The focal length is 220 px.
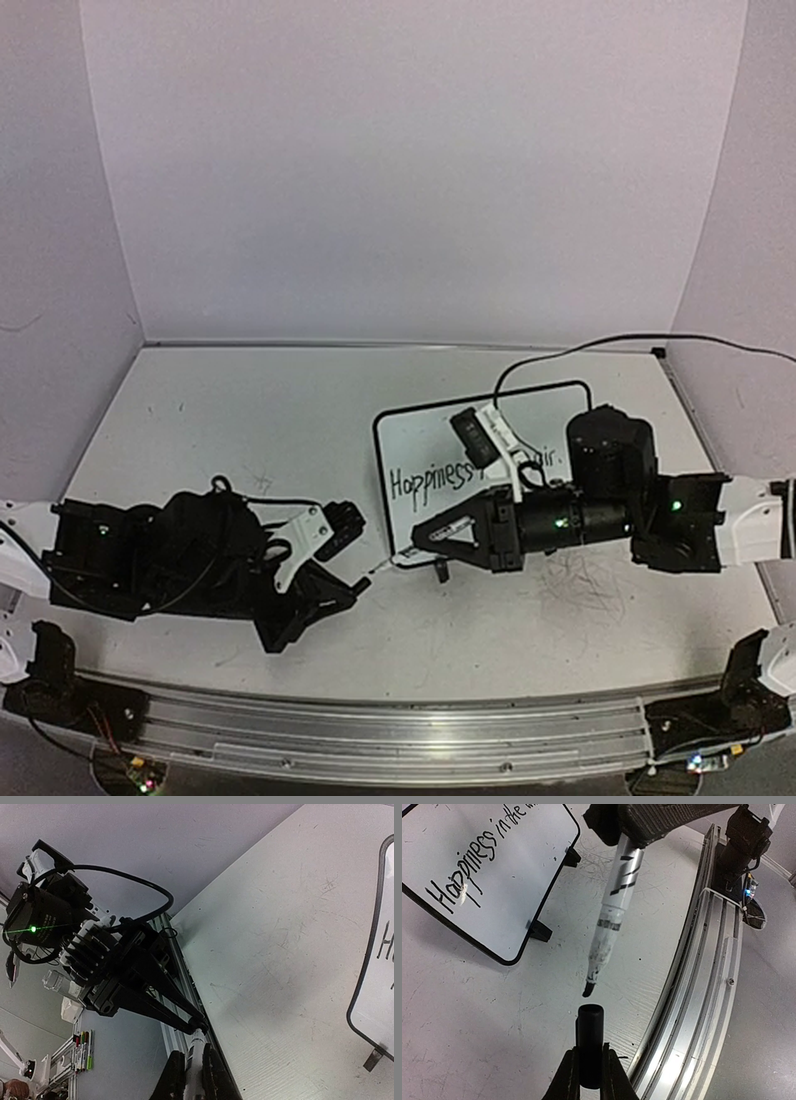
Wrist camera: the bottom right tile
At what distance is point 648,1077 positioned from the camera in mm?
214

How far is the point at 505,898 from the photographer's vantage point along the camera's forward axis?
0.233 metres

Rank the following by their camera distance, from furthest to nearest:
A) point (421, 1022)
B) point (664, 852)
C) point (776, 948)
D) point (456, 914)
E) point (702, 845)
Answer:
point (702, 845)
point (664, 852)
point (776, 948)
point (421, 1022)
point (456, 914)

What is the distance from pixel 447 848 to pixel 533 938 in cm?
16.3

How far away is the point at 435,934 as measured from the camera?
0.886 feet

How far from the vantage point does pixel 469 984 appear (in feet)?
0.808

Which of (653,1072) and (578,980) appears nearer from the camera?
(653,1072)

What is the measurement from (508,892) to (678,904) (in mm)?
268

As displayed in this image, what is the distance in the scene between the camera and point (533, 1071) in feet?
0.695

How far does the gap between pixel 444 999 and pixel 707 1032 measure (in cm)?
34.8

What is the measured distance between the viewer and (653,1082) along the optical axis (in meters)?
0.213

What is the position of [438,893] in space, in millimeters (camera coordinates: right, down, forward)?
(-153, -55, 161)

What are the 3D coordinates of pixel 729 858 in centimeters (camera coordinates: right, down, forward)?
(26.9, -18.9, 35.9)

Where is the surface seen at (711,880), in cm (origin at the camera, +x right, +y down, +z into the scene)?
(22.4, -14.1, 37.3)

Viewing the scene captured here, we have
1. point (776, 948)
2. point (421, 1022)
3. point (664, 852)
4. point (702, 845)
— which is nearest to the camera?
point (421, 1022)

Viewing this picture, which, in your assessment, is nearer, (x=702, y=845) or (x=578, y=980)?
(x=578, y=980)

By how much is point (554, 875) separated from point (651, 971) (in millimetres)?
199

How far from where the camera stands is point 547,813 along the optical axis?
0.290 meters

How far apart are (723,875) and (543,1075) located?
1.550 feet

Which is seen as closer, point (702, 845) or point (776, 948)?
point (776, 948)

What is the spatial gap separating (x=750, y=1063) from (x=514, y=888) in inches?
15.72

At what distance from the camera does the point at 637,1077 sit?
0.216m

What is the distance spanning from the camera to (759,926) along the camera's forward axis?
1.099ft
